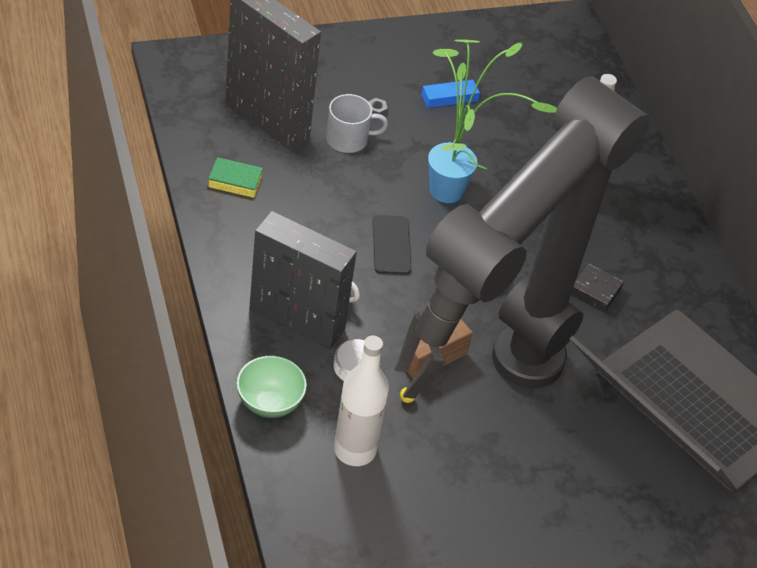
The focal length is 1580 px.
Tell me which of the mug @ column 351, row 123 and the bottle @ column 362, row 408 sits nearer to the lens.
the bottle
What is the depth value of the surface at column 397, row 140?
about 10.8 ft
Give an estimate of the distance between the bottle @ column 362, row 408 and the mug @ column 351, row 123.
about 2.5 ft
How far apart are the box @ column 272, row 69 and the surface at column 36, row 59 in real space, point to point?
about 5.6 ft
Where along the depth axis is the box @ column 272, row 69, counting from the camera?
about 10.2 ft
